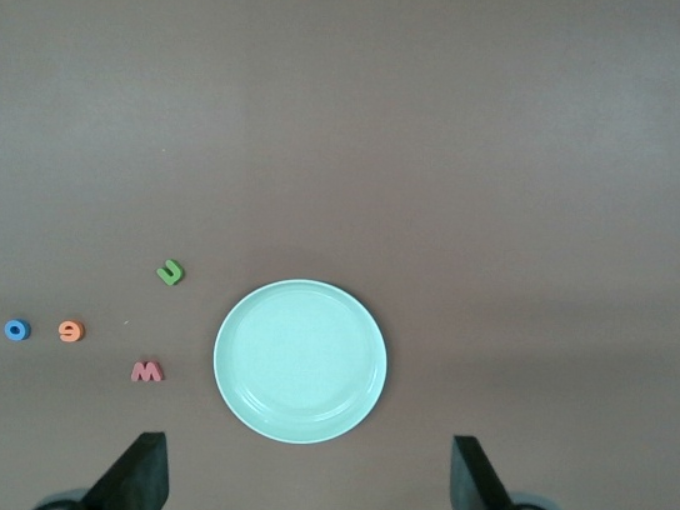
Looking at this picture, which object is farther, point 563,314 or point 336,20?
point 563,314

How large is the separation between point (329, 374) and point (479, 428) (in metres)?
0.196

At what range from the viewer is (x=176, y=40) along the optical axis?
1.743 ft

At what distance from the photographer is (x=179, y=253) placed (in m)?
0.563

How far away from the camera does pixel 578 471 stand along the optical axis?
58.6cm

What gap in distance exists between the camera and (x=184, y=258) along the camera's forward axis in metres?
0.564

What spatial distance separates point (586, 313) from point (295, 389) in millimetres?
355

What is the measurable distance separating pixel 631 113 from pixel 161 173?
52.6cm

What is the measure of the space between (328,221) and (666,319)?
414 millimetres

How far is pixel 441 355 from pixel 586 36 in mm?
386

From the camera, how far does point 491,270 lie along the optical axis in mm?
556

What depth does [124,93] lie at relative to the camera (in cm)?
54.0

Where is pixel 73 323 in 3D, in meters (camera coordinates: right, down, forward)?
(-0.318, 0.081, 0.573)

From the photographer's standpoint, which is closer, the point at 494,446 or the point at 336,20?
the point at 336,20

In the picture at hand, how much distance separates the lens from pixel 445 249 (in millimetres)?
554

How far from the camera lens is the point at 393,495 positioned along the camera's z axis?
1.958 feet

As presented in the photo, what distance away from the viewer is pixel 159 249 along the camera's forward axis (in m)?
0.563

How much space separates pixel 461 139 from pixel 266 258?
257 mm

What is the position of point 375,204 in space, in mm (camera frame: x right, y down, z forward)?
(40, -57, 549)

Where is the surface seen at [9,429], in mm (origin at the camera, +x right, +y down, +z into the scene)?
(-415, 219, 599)

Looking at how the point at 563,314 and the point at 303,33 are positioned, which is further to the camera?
the point at 563,314
